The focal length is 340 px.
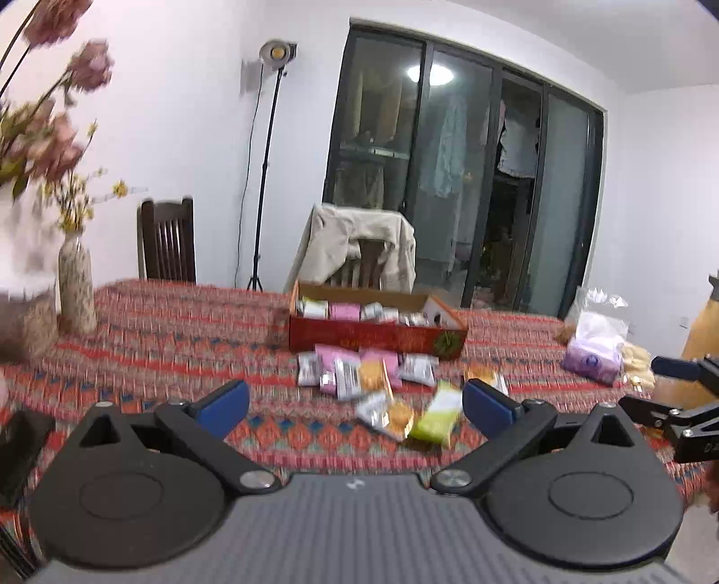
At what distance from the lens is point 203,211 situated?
4.607 ft

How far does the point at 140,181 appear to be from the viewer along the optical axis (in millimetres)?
822

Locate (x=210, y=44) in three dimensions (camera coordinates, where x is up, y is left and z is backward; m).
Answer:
(1.089, 0.621, -1.018)

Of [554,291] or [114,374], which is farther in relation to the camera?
[554,291]

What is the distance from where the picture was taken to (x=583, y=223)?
2.396 metres

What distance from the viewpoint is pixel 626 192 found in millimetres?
2180

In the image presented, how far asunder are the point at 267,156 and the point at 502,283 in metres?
2.166

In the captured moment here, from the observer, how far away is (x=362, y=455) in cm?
35.0

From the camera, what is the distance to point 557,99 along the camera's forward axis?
2087mm

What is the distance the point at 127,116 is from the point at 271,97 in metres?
1.295

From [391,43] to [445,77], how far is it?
0.471 m

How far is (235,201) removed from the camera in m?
1.836

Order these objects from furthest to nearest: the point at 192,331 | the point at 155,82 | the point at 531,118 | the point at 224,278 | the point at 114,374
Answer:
the point at 531,118 > the point at 224,278 > the point at 155,82 > the point at 192,331 > the point at 114,374

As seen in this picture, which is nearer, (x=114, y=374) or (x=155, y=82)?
(x=114, y=374)

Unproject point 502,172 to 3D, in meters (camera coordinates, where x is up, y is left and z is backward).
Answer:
(1.266, -1.430, -2.924)

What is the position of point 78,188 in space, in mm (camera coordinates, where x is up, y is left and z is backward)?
(211, 520, -440)

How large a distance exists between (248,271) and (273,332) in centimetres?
149.2

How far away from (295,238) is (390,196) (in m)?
0.742

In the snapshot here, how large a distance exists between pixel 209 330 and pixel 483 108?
2465 millimetres

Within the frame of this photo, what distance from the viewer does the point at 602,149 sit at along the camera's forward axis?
7.135 ft

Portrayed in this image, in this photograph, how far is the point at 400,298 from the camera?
80.8 cm

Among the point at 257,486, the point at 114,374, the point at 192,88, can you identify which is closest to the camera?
the point at 257,486

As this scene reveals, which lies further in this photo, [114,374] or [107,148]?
[107,148]
